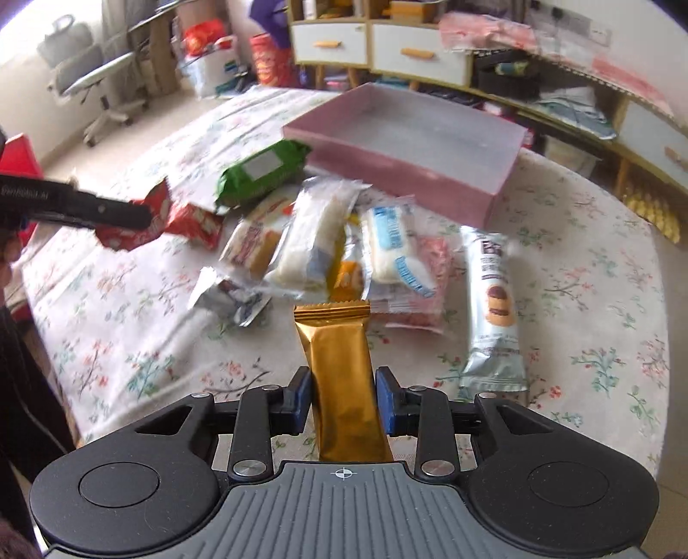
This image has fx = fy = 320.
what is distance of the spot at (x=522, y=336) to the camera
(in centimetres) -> It's roughly 21.4 cm from the lens.
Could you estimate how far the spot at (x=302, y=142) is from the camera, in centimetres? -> The camera is 30.0 cm from the spot at (x=302, y=142).
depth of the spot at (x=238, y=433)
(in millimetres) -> The camera is 68 mm from the spot at (x=238, y=433).
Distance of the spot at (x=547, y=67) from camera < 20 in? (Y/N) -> N
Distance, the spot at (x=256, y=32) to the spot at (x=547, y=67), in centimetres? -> approx 149.8 cm
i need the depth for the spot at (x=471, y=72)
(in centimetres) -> Around 81.0 cm.
